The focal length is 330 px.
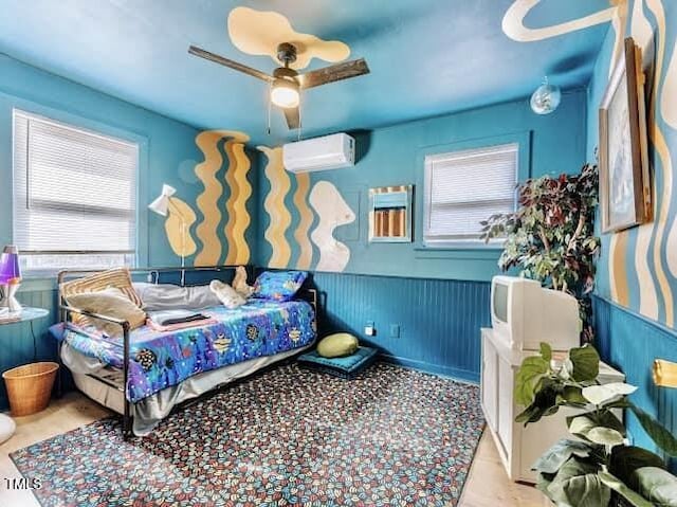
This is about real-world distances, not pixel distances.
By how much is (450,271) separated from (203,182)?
2763 mm

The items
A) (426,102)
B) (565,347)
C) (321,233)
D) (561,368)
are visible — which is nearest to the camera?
(561,368)

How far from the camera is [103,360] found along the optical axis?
6.89 feet

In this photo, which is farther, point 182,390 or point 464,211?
point 464,211

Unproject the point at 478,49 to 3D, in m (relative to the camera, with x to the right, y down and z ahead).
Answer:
(0.89, -1.29, 2.11)

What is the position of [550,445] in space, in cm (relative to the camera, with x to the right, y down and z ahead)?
(100, 90, 157)

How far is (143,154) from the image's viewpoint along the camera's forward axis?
3104 mm

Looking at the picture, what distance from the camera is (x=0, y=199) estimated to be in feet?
7.46

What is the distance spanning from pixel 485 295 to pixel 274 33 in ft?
8.34

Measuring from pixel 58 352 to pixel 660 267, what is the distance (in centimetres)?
362

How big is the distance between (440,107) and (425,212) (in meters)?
0.94

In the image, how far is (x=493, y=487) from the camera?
64.1 inches

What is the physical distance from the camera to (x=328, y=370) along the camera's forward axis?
310cm

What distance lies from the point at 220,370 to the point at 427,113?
2875 mm

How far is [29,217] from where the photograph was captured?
8.01ft

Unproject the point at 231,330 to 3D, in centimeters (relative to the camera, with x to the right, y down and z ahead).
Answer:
(-87, 62, 270)

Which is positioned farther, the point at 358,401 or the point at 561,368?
the point at 358,401

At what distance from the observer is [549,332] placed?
1.79m

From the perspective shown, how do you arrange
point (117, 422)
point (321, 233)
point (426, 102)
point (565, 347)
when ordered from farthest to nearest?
point (321, 233) > point (426, 102) > point (117, 422) > point (565, 347)

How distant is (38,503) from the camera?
1.47 meters

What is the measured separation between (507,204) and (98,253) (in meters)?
3.52

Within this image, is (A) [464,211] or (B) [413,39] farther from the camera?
(A) [464,211]

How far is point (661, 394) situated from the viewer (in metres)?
1.09
